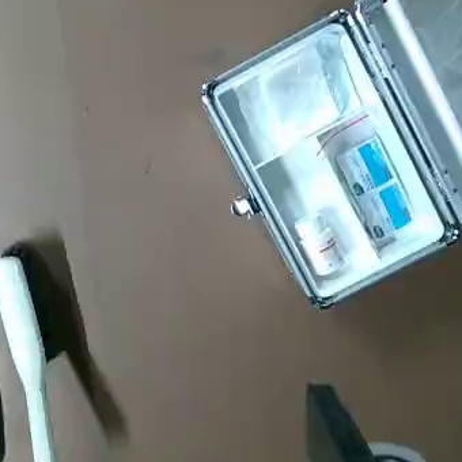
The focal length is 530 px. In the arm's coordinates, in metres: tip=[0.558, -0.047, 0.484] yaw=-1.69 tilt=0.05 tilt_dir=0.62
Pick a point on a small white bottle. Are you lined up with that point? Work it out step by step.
Small white bottle: pixel (317, 237)
Spot straight below the gripper: (195, 220)
Gap right in the image: about 0.124 m
Gap up in the image: about -0.007 m
Image right, in the arm's axes = (cos(yaw), sin(yaw)) = (cos(-1.69), sin(-1.69)) = (-0.119, -0.993)
Image up, in the arm's axes = (-sin(yaw), cos(yaw)) = (0.993, -0.119)
Move = gap right * image right + gap up * image up = 0.124 * (-0.119, -0.993) + (-0.007) * (0.993, -0.119) = (-0.022, -0.122) m
New position = tip + move = (0.558, -0.047) + (-0.022, -0.122) = (0.536, -0.169) m
Distance to move = sqrt((-0.022)^2 + (-0.122)^2) = 0.124 m
Lined up (within 0.02 m)? 0.124 >= 0.02, so no
